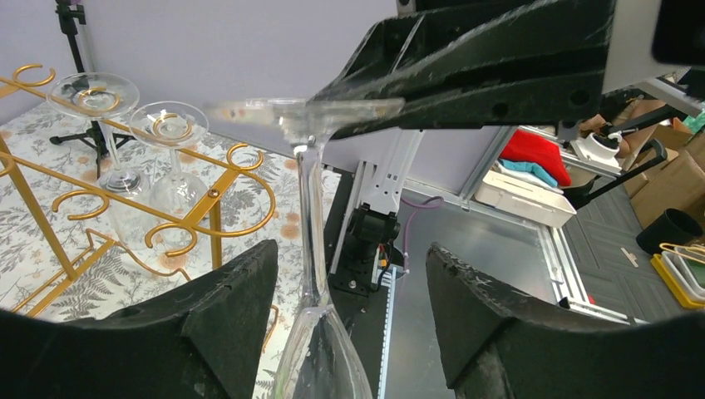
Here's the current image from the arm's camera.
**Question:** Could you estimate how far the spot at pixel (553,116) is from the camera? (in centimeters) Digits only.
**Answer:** 15.7

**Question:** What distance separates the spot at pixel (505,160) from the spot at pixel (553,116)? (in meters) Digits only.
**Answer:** 0.961

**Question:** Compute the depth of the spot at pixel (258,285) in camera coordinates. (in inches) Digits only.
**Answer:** 4.8

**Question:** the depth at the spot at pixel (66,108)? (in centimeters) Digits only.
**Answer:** 33.3

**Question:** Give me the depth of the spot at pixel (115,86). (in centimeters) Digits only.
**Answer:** 36.1

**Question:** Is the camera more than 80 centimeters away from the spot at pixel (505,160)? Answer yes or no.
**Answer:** Yes

